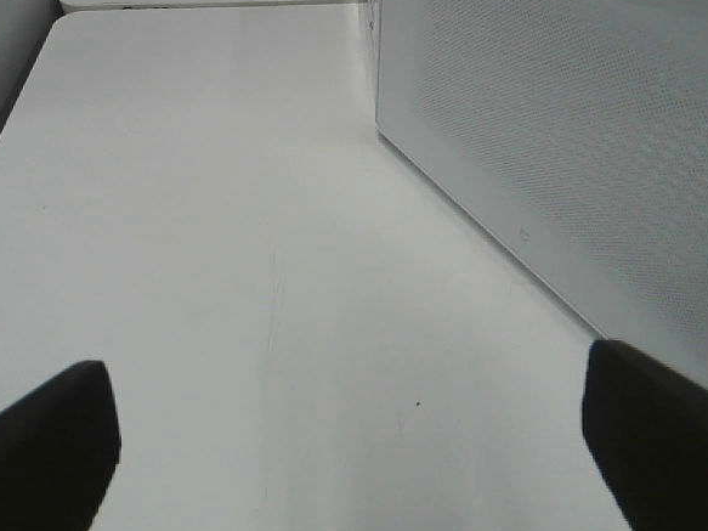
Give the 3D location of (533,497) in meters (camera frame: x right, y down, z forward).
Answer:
(0.100, 0.129, 0.342)

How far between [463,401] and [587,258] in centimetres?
11.8

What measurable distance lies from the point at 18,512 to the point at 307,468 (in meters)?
0.276

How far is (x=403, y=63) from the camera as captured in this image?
0.448 metres

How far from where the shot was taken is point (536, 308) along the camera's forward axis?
418 mm

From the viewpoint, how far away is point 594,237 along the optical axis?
0.360 meters

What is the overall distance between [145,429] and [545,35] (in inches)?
12.69

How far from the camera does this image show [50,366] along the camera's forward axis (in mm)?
393

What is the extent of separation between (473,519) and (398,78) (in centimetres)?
31.3

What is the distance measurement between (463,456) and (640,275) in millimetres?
145

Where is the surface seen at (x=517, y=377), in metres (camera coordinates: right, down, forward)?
(0.105, 0.071, 0.386)

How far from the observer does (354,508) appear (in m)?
0.338

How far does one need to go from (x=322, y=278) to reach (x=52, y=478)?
0.338 meters

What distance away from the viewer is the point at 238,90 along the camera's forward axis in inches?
22.46

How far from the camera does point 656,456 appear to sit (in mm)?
99

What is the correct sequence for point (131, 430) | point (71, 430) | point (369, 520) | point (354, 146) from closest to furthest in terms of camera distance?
point (71, 430), point (369, 520), point (131, 430), point (354, 146)

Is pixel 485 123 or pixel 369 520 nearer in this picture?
pixel 369 520

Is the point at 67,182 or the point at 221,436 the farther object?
the point at 67,182

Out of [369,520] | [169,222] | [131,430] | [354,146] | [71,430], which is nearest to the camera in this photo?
[71,430]

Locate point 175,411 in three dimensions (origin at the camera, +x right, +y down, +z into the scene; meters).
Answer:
(-0.110, 0.090, 0.374)

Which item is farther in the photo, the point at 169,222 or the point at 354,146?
the point at 354,146

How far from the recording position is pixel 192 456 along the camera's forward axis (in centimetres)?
35.7

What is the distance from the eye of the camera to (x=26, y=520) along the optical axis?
0.091 metres
